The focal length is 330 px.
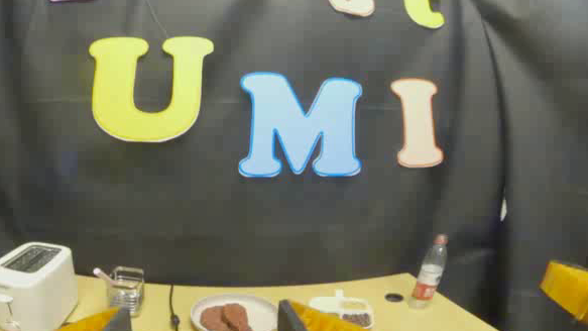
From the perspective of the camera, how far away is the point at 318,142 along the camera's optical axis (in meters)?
0.973

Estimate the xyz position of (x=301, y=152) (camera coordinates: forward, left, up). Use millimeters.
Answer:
(943, -22, 41)

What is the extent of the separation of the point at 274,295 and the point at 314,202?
1.077 feet

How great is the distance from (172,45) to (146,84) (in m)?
0.151

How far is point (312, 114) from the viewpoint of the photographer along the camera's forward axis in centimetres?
95.1

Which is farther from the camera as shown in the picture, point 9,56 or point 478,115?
point 478,115

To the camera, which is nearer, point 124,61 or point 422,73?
point 124,61

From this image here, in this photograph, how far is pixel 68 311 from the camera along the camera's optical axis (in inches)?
20.68

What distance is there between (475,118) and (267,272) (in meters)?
0.994

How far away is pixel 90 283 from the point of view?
0.709m

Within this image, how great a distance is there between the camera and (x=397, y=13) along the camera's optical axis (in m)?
1.052

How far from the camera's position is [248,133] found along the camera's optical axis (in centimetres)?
90.0

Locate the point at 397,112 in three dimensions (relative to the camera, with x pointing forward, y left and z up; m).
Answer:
(1.049, -0.360, 0.194)

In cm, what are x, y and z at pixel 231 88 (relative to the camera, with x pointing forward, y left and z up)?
(87.6, 17.1, 24.8)

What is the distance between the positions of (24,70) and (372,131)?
111.9cm

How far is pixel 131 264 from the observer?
81.0 cm

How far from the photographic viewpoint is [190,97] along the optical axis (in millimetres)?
838

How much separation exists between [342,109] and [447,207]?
1.880ft

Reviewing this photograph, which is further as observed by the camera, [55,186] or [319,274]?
[319,274]

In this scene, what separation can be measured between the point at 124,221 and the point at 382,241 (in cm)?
82.2

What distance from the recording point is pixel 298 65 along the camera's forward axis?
93.4 centimetres
